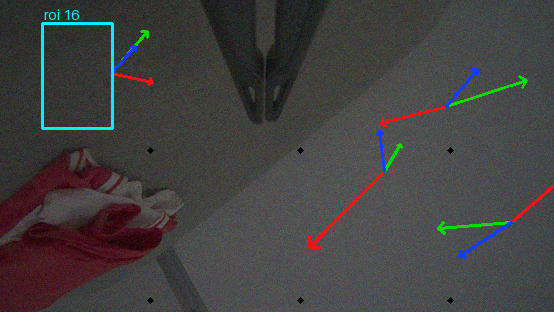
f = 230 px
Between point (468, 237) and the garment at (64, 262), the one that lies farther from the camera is point (468, 237).
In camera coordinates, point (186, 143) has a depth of 0.247 metres.
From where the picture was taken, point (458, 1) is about 0.927 metres away.
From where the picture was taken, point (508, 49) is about 0.794 metres away.
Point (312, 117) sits 0.419 metres from the camera.
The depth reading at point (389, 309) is 0.491 metres.
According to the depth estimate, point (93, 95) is 0.160 metres from the camera.
